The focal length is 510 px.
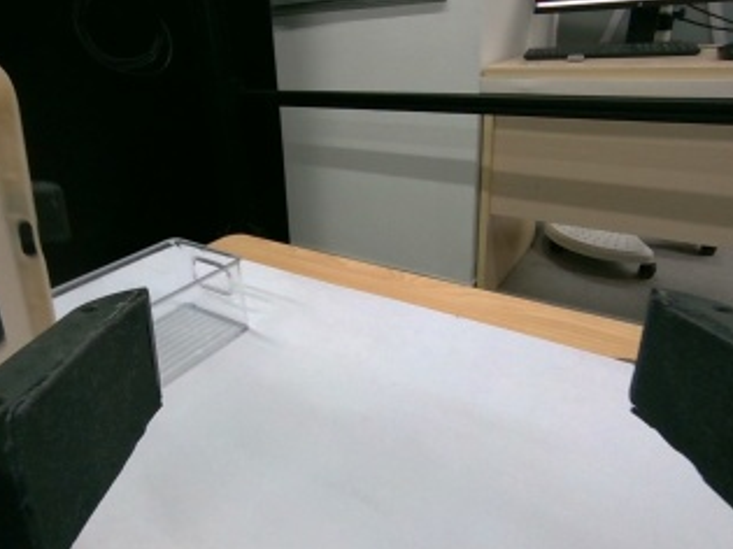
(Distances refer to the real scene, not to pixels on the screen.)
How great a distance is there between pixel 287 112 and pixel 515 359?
1.55 m

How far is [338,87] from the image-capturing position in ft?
5.25

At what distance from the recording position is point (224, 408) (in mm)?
378

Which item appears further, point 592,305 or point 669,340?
point 592,305

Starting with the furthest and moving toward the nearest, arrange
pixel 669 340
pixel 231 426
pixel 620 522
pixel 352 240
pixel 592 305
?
pixel 352 240 → pixel 592 305 → pixel 231 426 → pixel 620 522 → pixel 669 340

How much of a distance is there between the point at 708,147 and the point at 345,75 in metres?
0.99

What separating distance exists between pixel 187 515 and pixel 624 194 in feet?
4.43

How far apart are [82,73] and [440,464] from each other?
4.268 ft

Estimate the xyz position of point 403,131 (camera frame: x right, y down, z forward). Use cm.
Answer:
(11.4, -44.2, 156.6)

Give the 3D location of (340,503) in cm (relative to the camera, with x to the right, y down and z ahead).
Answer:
(-1.5, 13.6, 29.8)

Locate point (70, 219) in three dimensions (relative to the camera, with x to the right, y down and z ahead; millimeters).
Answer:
(-740, -137, 1234)

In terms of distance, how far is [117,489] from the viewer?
314 mm

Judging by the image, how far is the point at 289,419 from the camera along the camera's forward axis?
14.37 inches

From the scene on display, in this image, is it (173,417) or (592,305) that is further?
(592,305)

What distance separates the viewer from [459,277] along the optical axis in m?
1.68

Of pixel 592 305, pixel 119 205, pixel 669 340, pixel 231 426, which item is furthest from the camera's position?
pixel 592 305

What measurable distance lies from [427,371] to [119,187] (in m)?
1.21

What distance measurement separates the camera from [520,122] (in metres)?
1.40

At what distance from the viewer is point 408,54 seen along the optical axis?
4.726ft

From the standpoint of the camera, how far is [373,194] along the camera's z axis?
1711 millimetres

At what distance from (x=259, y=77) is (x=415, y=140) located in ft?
1.65

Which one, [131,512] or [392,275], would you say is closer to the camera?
[131,512]

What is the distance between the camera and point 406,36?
4.679ft
